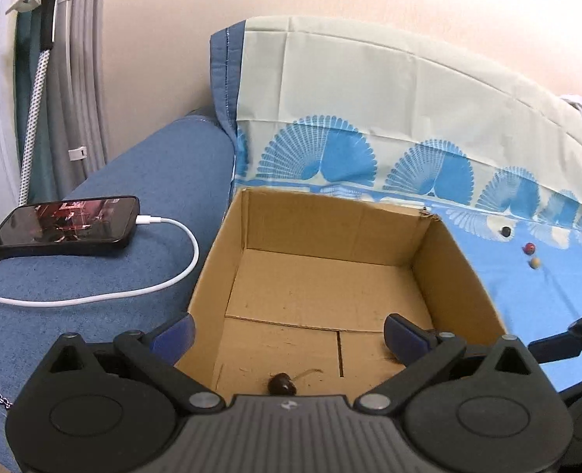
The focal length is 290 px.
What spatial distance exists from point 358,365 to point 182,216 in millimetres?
261

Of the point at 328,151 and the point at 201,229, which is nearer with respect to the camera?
the point at 201,229

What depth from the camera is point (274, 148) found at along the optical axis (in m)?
0.62

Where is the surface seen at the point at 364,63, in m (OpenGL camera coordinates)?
(0.164, 0.392, -0.557)

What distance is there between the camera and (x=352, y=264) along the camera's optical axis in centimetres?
43.3

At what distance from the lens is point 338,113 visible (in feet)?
1.97

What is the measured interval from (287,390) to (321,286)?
172 mm

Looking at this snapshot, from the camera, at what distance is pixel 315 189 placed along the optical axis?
0.67m

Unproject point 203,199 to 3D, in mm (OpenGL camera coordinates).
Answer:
(-118, 50, -379)

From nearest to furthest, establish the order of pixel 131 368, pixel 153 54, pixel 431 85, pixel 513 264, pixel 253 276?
1. pixel 131 368
2. pixel 253 276
3. pixel 513 264
4. pixel 431 85
5. pixel 153 54

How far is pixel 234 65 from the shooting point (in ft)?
1.83

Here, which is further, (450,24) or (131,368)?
(450,24)

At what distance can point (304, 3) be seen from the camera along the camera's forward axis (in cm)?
59.7

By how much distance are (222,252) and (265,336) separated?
107 millimetres

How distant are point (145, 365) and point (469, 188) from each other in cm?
81.8

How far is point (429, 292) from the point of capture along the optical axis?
1.213ft

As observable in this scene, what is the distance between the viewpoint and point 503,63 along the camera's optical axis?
24.68 inches

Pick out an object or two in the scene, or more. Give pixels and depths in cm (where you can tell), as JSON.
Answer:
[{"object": "open cardboard box", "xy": [451, 274], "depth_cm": 32.5}, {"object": "phone", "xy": [67, 225], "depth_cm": 20.3}, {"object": "dark cherry", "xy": [282, 383], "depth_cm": 24.4}, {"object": "white charging cable", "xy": [174, 281]}]
